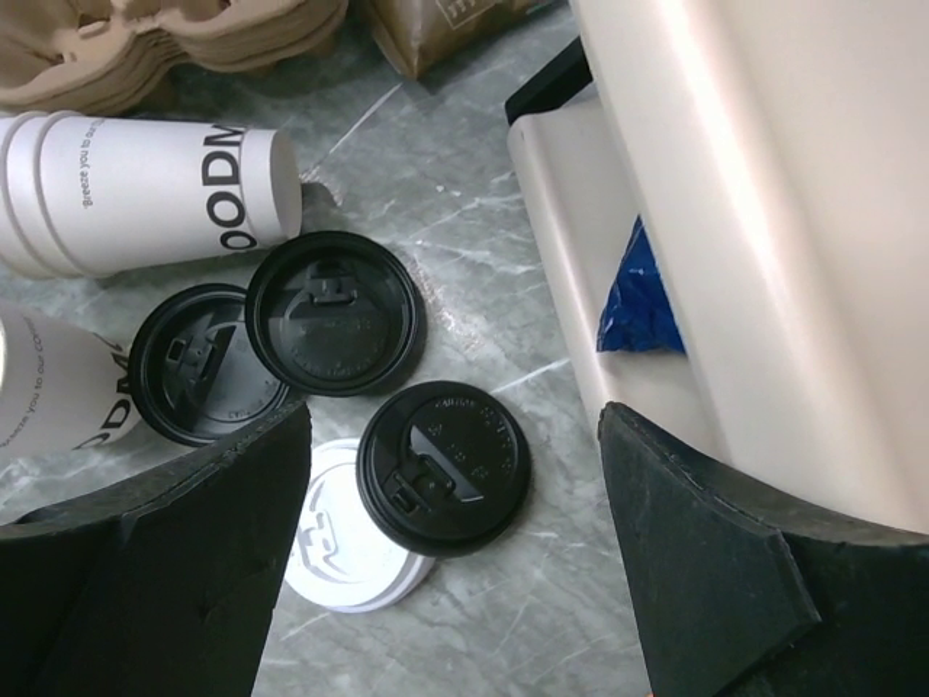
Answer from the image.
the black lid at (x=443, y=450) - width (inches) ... 3.4
